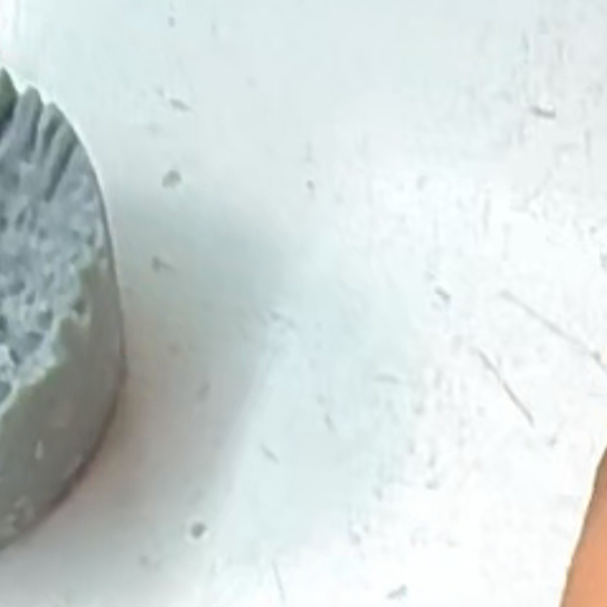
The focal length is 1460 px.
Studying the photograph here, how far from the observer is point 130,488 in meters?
0.168

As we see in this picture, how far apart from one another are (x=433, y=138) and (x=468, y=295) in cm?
2.4

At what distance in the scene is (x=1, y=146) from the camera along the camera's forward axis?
0.162 meters

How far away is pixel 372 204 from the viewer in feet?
0.615

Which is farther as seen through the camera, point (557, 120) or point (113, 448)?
point (557, 120)

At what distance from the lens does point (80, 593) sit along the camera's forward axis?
16.3 cm

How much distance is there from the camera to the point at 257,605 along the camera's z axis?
163mm

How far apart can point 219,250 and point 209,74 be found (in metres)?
0.027

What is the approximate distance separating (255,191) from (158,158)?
0.043 ft

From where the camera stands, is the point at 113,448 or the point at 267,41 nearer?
the point at 113,448

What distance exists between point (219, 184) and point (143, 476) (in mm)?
40

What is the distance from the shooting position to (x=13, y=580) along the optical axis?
163 millimetres

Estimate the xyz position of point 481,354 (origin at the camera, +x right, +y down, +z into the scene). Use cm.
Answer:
(2.2, 0.6, 17.8)

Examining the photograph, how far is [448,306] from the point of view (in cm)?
18.1

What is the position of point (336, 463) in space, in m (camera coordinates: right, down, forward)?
(0.004, 0.018, 0.171)

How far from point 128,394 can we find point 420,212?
4.5 centimetres

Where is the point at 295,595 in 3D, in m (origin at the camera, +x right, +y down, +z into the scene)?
(-0.001, 0.032, 0.164)

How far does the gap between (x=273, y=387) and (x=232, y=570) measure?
0.074ft

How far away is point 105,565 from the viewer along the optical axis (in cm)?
16.4

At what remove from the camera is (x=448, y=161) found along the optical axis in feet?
0.629

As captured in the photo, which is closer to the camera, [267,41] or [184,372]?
[184,372]
